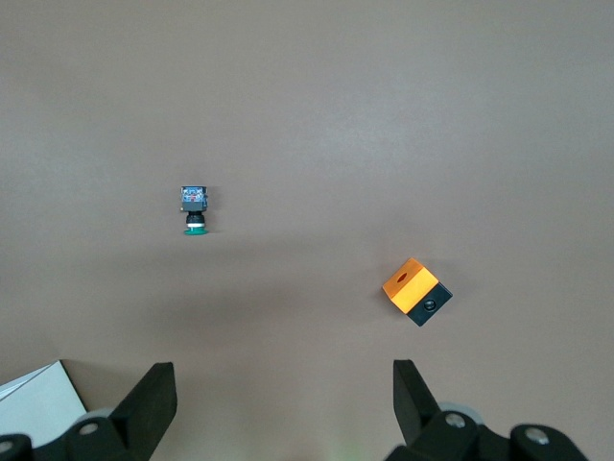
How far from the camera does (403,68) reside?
0.584m

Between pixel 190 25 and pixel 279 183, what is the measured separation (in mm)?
283

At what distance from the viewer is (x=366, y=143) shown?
60.1cm

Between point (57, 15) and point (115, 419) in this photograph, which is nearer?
point (115, 419)

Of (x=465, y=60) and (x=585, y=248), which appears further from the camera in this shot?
(x=585, y=248)

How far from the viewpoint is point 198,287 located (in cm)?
63.9

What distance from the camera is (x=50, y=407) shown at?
23.84 inches

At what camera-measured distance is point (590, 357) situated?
0.647 m

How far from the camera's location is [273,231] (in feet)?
2.046

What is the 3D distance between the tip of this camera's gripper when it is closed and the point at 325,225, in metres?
0.464

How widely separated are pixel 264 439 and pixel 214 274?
324 mm

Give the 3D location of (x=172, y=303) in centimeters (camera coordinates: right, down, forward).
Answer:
(-23.8, 12.3, 64.3)

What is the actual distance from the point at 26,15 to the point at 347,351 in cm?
75.3

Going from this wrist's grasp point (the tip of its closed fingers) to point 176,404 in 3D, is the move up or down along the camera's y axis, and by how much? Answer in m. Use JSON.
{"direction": "down", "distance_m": 0.021}

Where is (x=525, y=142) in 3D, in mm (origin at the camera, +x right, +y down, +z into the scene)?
(350, -145, 597)

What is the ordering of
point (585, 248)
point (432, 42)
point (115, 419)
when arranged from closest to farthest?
point (115, 419) → point (432, 42) → point (585, 248)

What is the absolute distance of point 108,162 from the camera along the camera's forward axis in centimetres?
61.2

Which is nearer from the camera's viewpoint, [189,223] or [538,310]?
[189,223]

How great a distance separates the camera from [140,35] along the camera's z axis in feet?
1.907

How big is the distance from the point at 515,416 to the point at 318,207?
0.520 m

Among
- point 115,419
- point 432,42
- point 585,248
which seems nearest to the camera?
point 115,419

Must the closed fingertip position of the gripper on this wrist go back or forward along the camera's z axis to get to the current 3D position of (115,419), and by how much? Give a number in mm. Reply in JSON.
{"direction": "back", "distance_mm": 51}

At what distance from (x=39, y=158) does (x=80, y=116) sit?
100mm

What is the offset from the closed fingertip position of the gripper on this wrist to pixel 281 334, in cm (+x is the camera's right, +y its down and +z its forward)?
(-3.8, 12.0, 48.6)

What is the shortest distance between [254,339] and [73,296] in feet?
1.070

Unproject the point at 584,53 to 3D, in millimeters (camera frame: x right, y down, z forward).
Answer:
(431, -279, 576)

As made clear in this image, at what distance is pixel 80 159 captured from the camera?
0.612 metres
